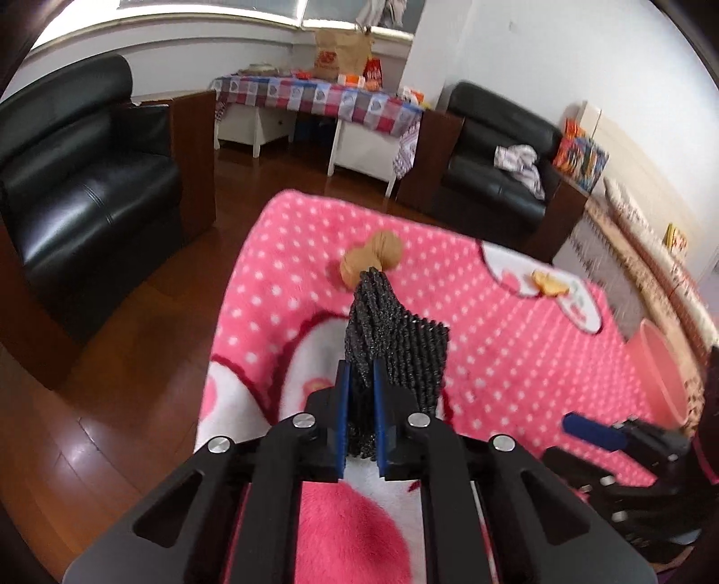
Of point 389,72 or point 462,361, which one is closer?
point 462,361

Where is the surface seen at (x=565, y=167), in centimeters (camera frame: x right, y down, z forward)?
(121.7, -76.4, 116.7)

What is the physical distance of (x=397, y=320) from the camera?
156 millimetres

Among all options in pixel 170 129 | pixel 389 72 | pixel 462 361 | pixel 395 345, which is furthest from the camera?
pixel 389 72

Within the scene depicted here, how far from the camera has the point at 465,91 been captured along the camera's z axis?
49.64 inches

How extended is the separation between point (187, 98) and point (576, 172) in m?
1.918

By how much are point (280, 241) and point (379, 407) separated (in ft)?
0.571

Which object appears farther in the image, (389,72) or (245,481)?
(389,72)

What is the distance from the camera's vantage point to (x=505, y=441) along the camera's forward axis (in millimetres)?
63

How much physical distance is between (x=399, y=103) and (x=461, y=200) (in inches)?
21.89

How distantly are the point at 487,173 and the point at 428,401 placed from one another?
4.251ft

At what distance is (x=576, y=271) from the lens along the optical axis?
39.03 inches

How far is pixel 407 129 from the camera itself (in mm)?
1116

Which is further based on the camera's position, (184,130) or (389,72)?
(389,72)

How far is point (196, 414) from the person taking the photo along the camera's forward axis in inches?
20.40

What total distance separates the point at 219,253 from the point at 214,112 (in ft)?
1.597

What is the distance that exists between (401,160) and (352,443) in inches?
51.32

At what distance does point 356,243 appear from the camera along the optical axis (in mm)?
258

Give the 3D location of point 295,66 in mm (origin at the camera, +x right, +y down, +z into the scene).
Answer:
(-505, -1775, 1539)

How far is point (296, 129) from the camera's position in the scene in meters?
1.701

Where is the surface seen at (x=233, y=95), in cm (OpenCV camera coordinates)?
(-74.5, -117.8, 117.6)

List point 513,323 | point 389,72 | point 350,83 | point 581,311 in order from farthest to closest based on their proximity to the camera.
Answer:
point 389,72, point 350,83, point 581,311, point 513,323

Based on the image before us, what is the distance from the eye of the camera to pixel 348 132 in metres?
1.251
